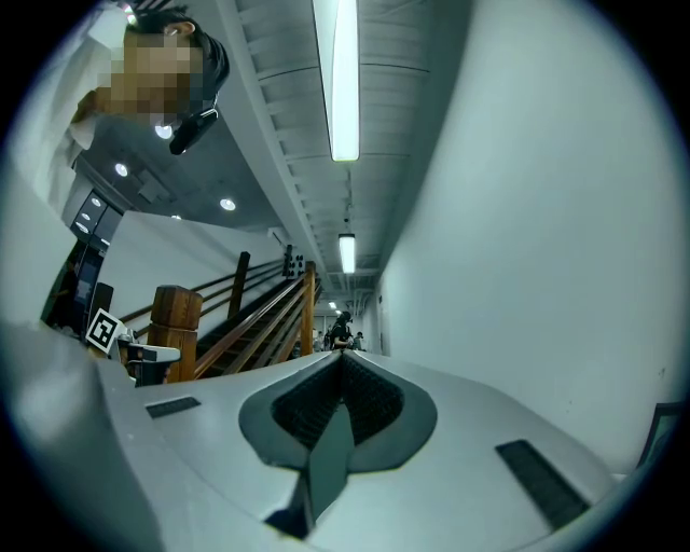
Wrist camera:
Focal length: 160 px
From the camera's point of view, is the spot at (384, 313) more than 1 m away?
yes
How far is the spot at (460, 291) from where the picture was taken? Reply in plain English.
Relative to the camera, the spot at (460, 291) sits at a depth of 0.72 m.
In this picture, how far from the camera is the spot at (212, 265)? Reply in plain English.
Along the camera's viewing axis, the spot at (212, 265) is 2.15 m out.
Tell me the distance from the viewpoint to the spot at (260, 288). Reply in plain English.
From the lens, the spot at (260, 288) is about 3.41 m away.
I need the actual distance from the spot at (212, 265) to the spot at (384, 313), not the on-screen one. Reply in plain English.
The spot at (384, 313) lies at a distance from the spot at (212, 265) of about 2.93 m.
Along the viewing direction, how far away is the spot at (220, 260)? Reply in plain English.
In camera coordinates, the spot at (220, 260) has a depth of 2.32 m.
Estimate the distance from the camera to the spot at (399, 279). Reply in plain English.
From the lens, the spot at (399, 279) is about 1.83 m away.
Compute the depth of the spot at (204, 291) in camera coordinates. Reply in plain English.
From where the picture was taken, the spot at (204, 291) is about 1.93 m away.
